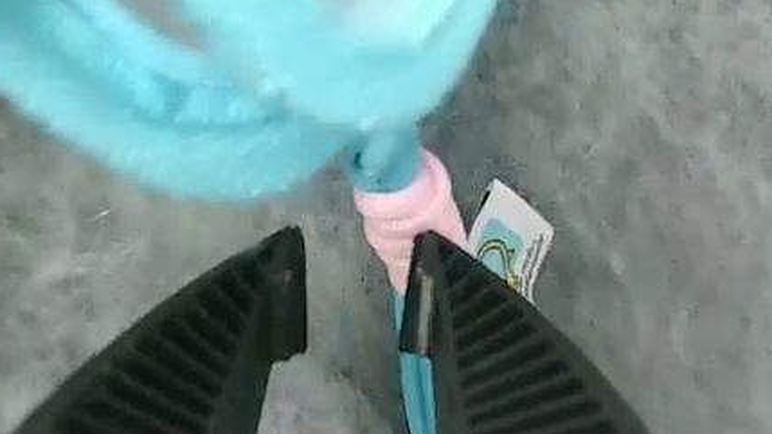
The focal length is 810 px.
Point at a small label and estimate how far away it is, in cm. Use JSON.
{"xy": [511, 236], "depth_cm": 18.6}
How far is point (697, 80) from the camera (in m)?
0.199
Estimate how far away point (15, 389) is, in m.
0.160
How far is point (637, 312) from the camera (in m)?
0.192
